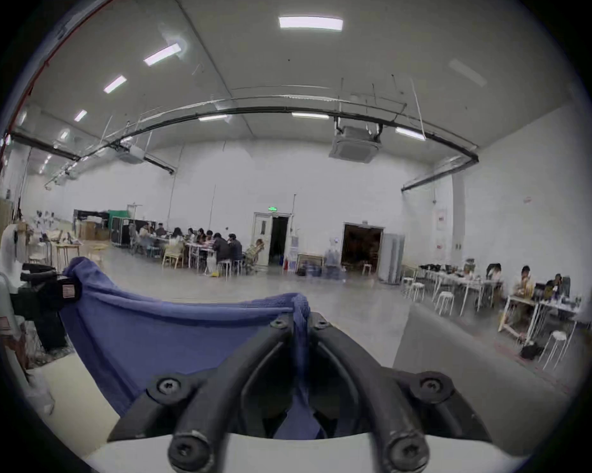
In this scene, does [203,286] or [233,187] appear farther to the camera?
[233,187]

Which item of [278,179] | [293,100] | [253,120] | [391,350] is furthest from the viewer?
[278,179]

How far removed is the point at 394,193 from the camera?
664.6 centimetres

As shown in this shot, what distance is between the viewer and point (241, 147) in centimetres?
702.3

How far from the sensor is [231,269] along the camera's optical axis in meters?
5.08

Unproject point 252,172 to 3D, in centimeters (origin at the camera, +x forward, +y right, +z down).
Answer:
(699.1, -180.9, -263.6)

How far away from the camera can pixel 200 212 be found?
7106 millimetres

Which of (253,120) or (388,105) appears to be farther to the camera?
(253,120)

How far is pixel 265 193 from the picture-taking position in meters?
6.96

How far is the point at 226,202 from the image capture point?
704.5 centimetres

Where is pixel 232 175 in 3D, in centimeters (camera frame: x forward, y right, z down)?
(703.8, -265.3, -254.9)

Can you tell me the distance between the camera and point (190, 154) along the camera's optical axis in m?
7.18

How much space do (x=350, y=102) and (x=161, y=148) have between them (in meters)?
9.63

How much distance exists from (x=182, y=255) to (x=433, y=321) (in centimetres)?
584.0

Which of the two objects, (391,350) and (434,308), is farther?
(434,308)

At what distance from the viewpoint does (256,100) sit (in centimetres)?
437.0

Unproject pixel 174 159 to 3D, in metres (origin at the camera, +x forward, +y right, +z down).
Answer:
(7.215, -6.064, -3.819)

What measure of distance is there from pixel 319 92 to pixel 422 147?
460.8 centimetres

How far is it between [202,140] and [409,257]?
34.802 ft

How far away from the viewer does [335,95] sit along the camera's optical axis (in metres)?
3.86

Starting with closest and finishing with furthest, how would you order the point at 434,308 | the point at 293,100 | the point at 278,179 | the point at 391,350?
the point at 391,350 < the point at 434,308 < the point at 293,100 < the point at 278,179

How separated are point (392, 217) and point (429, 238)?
2121 millimetres

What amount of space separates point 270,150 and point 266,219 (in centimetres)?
290.4
